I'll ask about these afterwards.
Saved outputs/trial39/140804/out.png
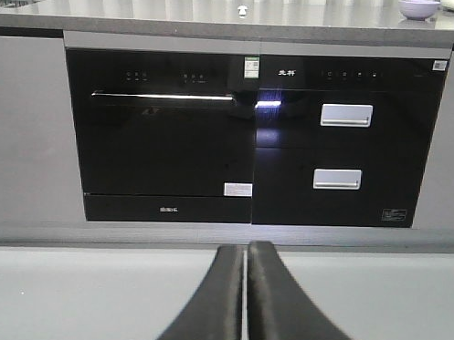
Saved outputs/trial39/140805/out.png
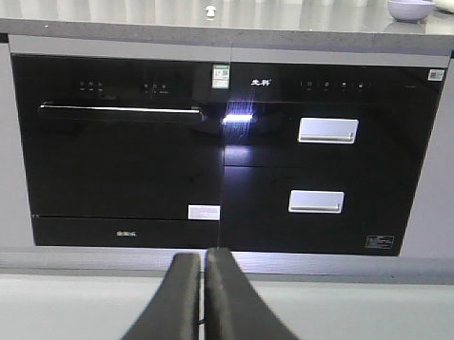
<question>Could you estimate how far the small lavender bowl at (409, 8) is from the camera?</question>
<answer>Maybe 1.41 m.</answer>
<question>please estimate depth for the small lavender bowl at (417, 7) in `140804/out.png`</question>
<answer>Roughly 1.48 m.</answer>
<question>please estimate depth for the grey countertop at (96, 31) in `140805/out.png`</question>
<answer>It's 1.21 m away.</answer>
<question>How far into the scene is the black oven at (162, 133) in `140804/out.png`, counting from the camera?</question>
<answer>Its depth is about 1.49 m.</answer>
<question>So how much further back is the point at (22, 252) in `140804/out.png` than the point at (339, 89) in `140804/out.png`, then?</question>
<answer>It's 0.22 m farther away.</answer>
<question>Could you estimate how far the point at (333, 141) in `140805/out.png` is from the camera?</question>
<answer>1.40 m.</answer>
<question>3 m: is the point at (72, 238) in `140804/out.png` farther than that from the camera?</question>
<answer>no</answer>
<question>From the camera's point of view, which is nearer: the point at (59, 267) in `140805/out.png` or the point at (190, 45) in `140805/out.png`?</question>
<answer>The point at (190, 45) in `140805/out.png`, by the look of it.</answer>
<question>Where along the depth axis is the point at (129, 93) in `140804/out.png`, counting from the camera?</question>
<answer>Depth: 1.44 m.</answer>
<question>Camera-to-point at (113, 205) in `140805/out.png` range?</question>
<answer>1.44 m, roughly.</answer>
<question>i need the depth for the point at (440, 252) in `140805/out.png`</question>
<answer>That's 1.60 m.</answer>
